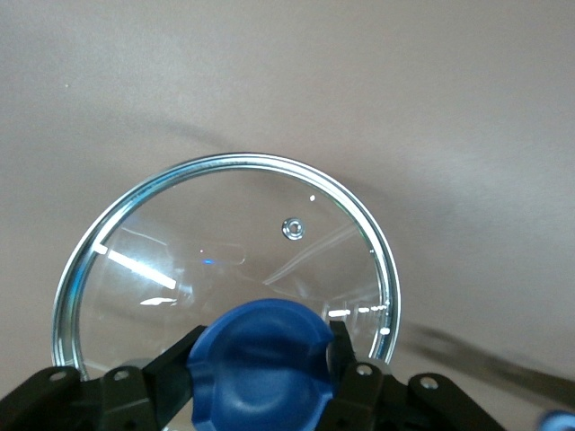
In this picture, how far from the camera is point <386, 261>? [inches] 7.6 inches
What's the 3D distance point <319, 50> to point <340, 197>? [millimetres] 135 millimetres
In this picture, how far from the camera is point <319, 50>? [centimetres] 25.9 centimetres
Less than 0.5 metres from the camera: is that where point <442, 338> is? yes
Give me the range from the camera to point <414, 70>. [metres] 0.264 metres
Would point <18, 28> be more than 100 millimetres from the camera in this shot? yes
